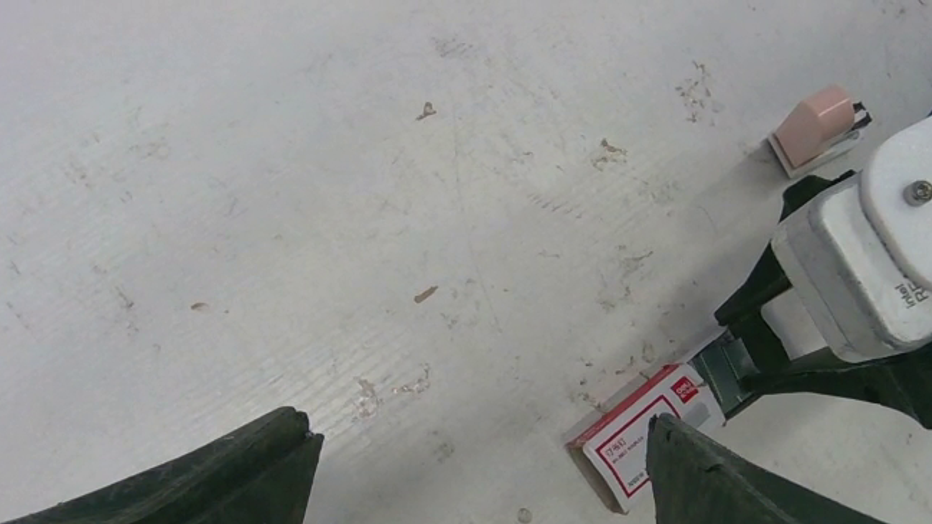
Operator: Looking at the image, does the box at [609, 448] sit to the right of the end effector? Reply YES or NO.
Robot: YES
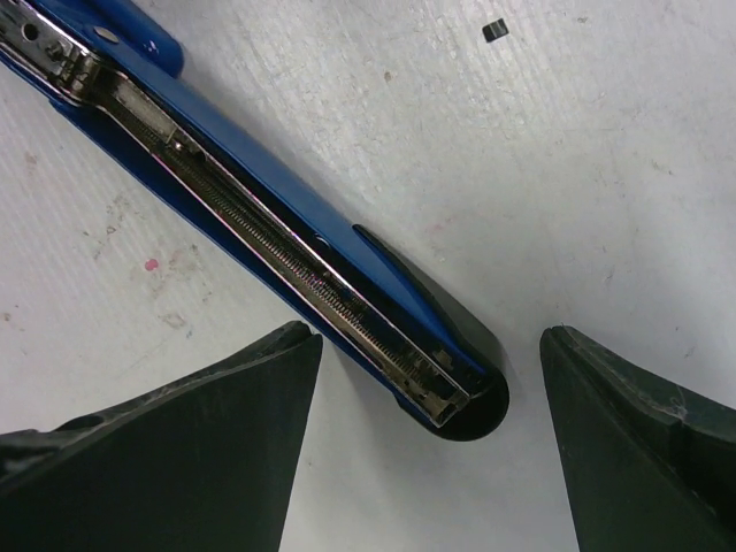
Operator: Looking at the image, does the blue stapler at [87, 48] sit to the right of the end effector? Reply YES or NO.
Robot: NO
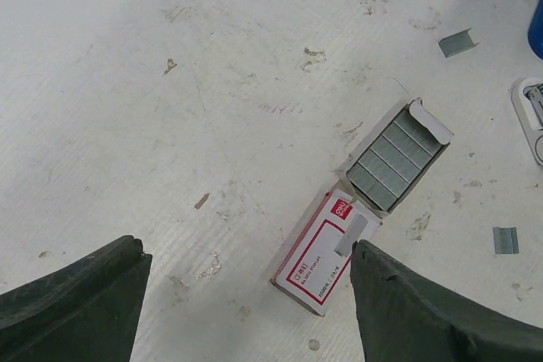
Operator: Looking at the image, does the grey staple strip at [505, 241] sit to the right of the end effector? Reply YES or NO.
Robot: YES
